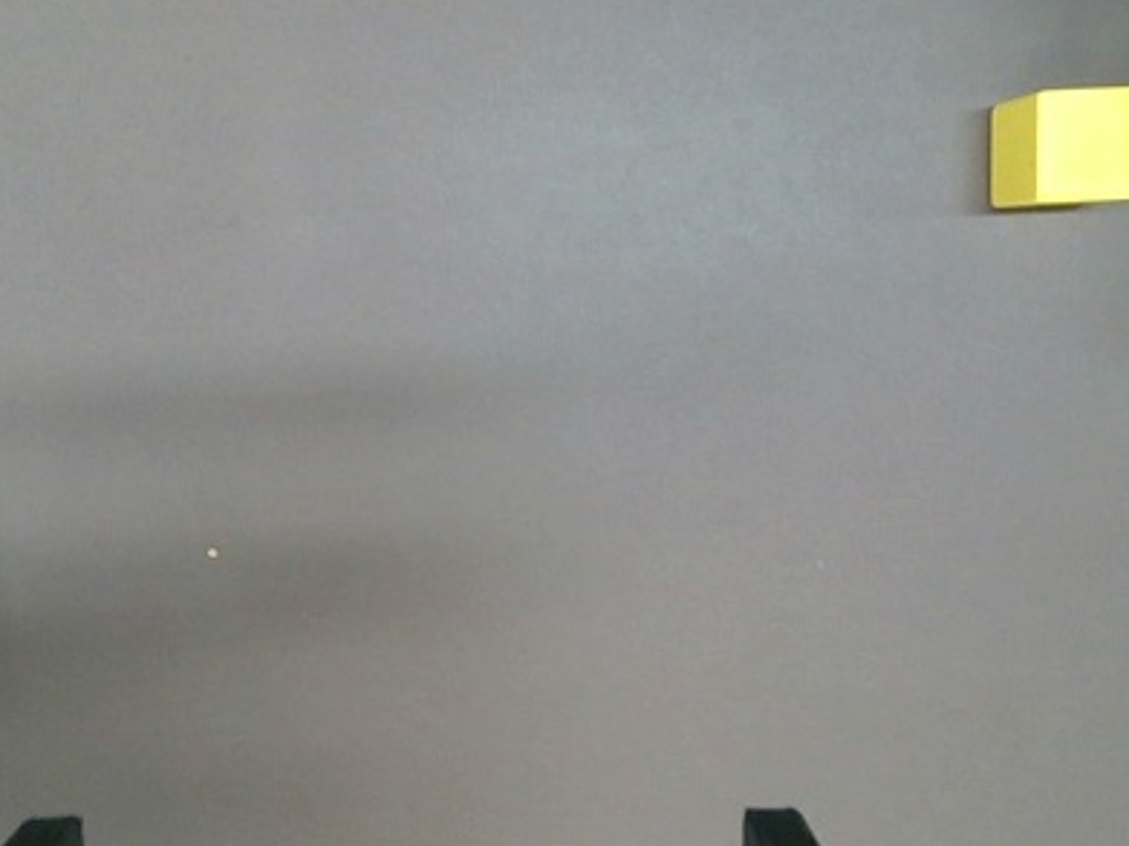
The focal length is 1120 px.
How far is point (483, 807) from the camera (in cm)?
59.4
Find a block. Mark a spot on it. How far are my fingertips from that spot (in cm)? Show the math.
Where the fingertips would meet: pixel (415, 832), depth ~ 16.4 cm
Block: pixel (1064, 145), depth ~ 50.0 cm
Forward = object depth - fingertip depth = 50.0 - 16.4 = 33.6 cm
Right of the fingertips ~ 27.0 cm
Down from the fingertips ~ -18.6 cm
Total distance = sqrt(forward**2 + right**2 + down**2) = sqrt(33.6**2 + 27.0**2 + (-18.6)**2) = 46.9 cm
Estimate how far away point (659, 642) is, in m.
0.580
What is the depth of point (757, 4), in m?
0.535
